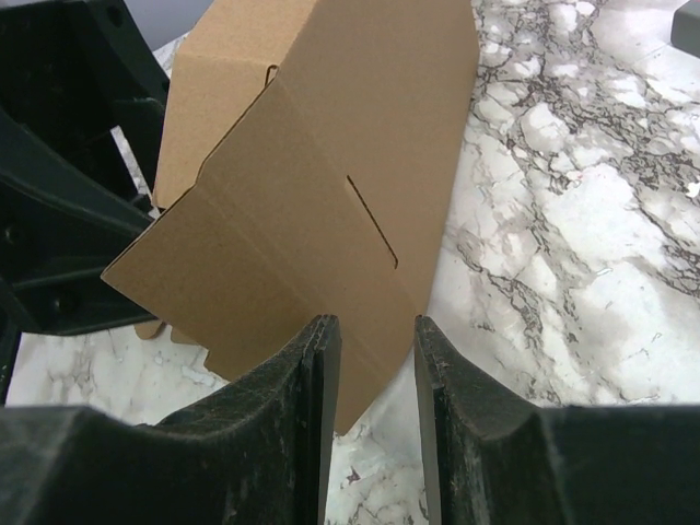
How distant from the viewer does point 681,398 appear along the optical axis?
0.521ft

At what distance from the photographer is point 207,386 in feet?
0.830

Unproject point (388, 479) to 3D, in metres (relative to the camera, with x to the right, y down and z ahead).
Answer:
(0.016, 0.087, 0.188)

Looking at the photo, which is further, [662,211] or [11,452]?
[662,211]

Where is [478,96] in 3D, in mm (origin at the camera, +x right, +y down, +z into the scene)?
(80, -103, 289)

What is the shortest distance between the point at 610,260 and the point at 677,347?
1.78 inches

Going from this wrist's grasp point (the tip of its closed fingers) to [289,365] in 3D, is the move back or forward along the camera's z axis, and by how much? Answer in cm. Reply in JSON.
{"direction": "back", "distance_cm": 4.8}

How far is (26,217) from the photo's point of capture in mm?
170

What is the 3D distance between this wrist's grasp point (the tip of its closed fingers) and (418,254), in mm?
66

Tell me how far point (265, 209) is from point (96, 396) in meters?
0.220

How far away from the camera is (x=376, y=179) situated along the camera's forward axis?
16.6cm

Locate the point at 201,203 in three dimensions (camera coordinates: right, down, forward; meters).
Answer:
(-0.034, -0.014, 0.115)

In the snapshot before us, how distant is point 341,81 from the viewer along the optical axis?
0.474 feet

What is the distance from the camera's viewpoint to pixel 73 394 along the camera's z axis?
0.957 feet

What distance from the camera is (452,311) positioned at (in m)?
0.216

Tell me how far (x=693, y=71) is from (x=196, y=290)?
26.7 cm

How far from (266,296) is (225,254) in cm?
1.8

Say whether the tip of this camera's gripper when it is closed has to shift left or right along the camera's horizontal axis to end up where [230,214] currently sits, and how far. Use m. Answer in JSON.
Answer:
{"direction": "left", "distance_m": 0.037}

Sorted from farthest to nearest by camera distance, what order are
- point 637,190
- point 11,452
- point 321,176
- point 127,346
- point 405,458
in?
point 127,346, point 637,190, point 405,458, point 321,176, point 11,452

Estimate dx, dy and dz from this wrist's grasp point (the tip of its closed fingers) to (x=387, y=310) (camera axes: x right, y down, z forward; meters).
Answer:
(0.007, -0.001, 0.034)

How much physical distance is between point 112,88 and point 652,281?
9.27 inches

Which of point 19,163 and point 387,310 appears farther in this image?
point 387,310

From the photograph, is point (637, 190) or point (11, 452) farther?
point (637, 190)

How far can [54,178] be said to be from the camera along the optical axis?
156 millimetres

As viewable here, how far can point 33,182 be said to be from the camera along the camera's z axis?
0.150m

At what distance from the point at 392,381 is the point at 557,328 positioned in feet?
0.245

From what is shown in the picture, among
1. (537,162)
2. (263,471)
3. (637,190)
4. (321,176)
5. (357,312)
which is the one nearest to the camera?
(263,471)
